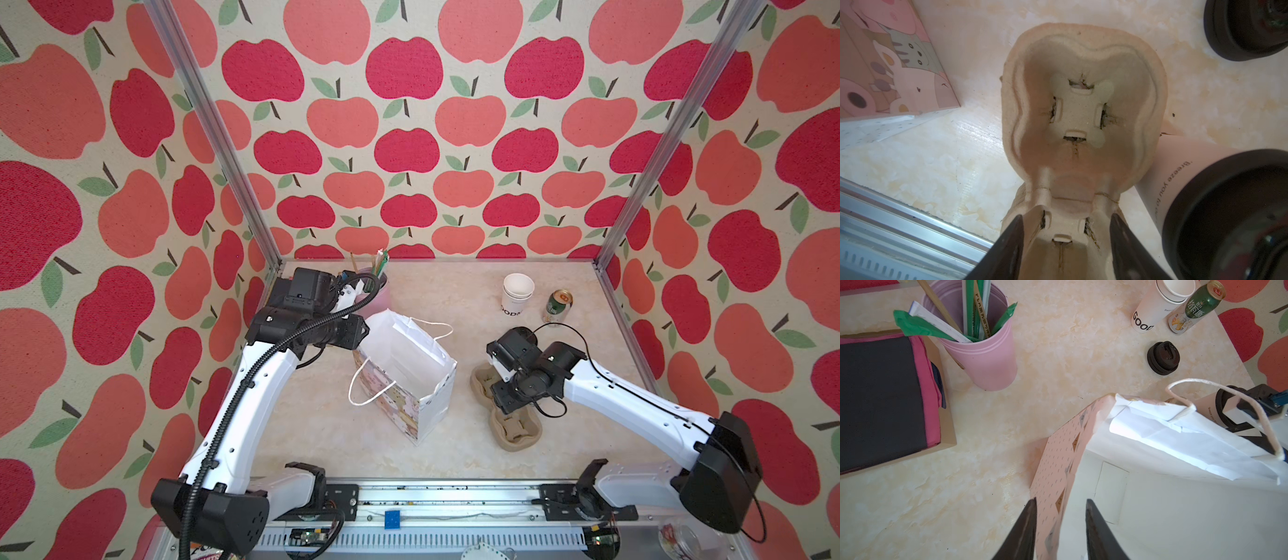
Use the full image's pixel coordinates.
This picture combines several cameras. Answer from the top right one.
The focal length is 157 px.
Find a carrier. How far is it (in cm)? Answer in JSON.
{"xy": [1082, 31], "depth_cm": 9.4}
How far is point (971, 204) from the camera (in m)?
0.207
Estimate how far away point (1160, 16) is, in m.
0.159
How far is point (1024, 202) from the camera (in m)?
0.117
